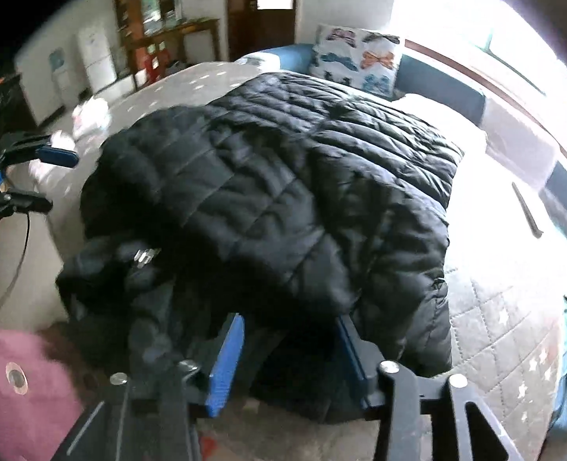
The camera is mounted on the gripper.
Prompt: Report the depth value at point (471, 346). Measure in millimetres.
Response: Point (471, 346) sits about 174 mm away.

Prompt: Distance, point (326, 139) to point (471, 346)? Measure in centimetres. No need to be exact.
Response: roughly 31 cm

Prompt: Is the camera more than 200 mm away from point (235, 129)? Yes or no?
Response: yes

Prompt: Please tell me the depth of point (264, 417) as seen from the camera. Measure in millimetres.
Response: Approximately 145 mm.

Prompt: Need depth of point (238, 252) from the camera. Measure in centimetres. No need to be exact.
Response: Around 16 cm.

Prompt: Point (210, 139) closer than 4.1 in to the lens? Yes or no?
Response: no

